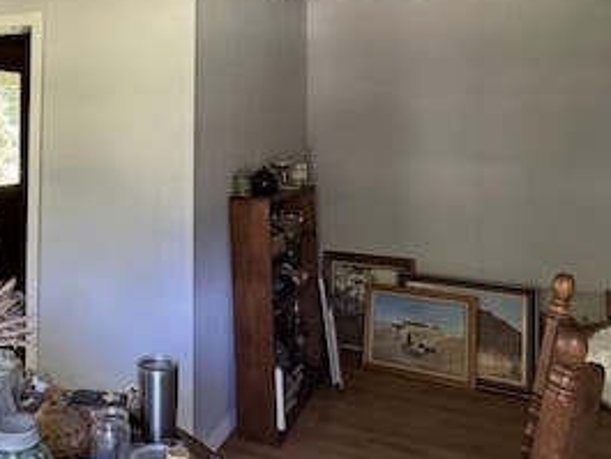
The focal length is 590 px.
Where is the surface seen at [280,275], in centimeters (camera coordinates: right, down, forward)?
(-18, 23, 338)

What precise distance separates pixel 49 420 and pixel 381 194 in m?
3.55

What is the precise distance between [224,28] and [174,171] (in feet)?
2.74

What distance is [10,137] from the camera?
4.46 meters

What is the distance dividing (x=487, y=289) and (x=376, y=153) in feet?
3.64

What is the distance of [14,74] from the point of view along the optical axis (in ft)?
14.5

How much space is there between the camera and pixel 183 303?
2.72 m

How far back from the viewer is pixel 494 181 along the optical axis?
14.6 feet

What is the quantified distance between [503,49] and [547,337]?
136 inches

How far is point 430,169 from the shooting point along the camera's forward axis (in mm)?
4532

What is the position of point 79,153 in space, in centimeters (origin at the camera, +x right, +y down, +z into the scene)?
(-114, -38, 281)

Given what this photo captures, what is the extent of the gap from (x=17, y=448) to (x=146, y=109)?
1.93 meters

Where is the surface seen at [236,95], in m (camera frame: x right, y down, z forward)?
(-0.38, -0.73, 3.15)

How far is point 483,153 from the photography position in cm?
445

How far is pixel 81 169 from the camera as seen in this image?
2821 millimetres

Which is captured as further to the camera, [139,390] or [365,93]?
[365,93]

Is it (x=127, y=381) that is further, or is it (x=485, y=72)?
(x=485, y=72)

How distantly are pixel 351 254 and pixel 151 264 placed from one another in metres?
2.16

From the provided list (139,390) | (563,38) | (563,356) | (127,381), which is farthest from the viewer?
(563,38)

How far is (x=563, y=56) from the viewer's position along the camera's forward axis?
424 centimetres

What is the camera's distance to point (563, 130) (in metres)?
4.32

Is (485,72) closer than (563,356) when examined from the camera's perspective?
No

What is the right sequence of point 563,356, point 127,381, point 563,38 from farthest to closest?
point 563,38, point 127,381, point 563,356
